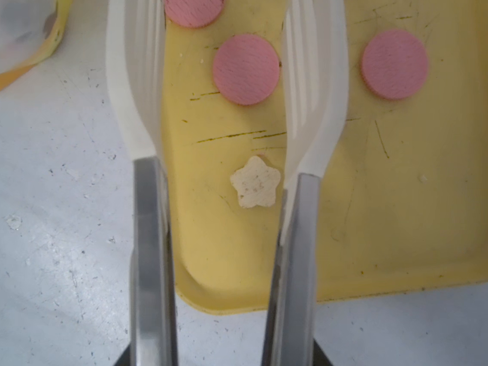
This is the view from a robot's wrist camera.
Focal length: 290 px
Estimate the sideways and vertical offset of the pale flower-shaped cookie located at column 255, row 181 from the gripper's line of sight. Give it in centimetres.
right 2 cm, up 1 cm
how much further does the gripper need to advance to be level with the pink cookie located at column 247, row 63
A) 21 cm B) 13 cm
B)
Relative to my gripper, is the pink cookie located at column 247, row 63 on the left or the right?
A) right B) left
A)
